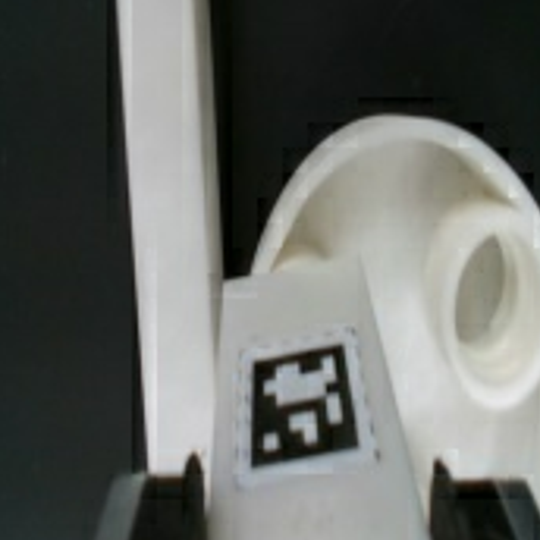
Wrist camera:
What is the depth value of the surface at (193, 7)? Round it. approx. 13 cm
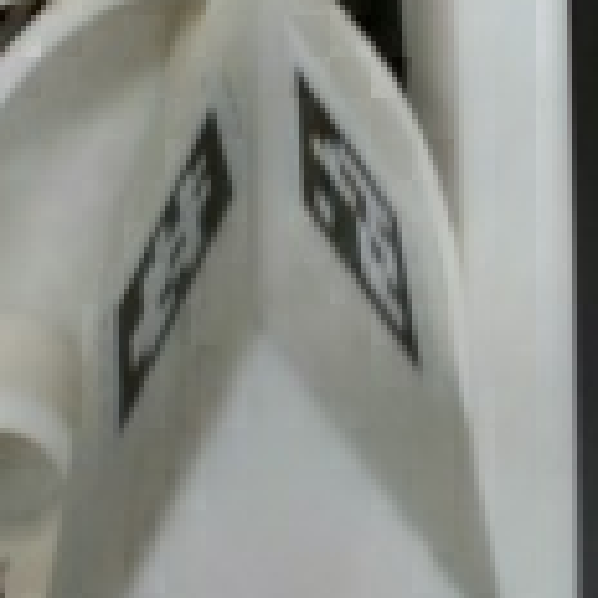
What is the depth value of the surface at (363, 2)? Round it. approx. 16 cm
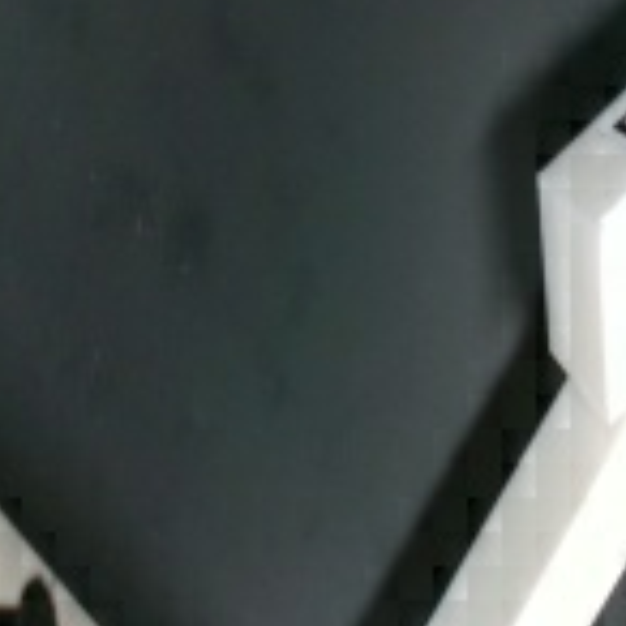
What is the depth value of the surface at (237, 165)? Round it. approx. 20 cm
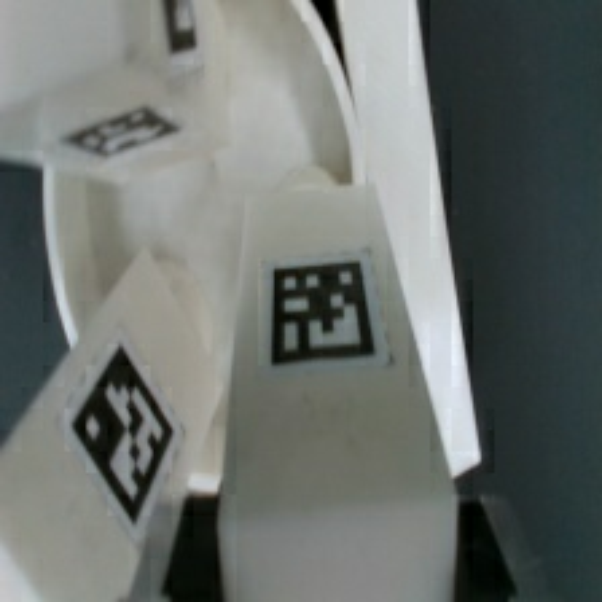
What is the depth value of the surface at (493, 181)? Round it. approx. 15 cm
